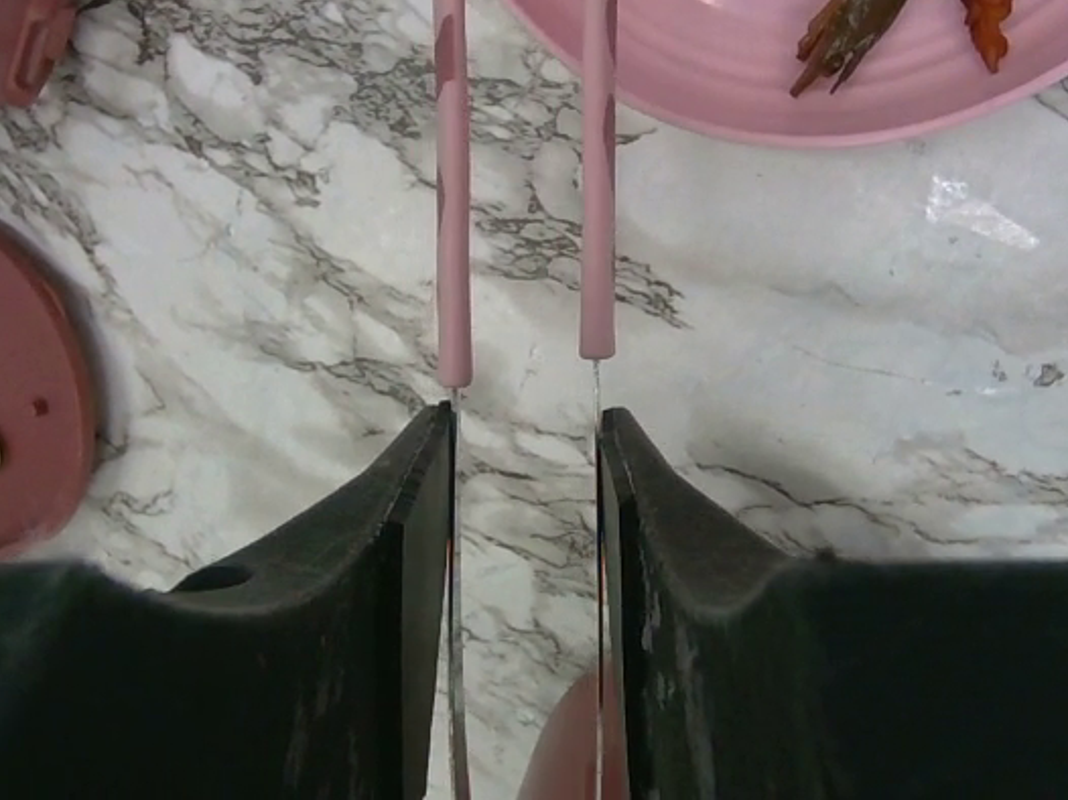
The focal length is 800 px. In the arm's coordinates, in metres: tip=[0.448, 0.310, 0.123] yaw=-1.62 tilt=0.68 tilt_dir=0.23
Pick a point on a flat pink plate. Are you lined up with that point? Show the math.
Flat pink plate: at (764, 49)
Spot straight below the gripper: (621, 310)
Gap right in the picture: about 0.040 m
Gap up in the picture: about 0.073 m
Picture right, in the arm's axes = (cos(yaw), sin(yaw)) = (cos(-1.62), sin(-1.62)) = (-0.049, -0.999)
Picture up, in the arm's axes = (-sin(yaw), cos(yaw)) = (0.999, -0.049)
Move = gap right * picture right + gap up * picture up = 0.040 * (-0.049, -0.999) + 0.073 * (0.999, -0.049) = (0.071, -0.044) m
Target = tip + move = (0.448, 0.310) + (0.071, -0.044) = (0.519, 0.266) m
Length of the move = sqrt(0.071^2 + (-0.044)^2) = 0.084 m
Lined up (within 0.02 m)? 0.084 >= 0.02, so no
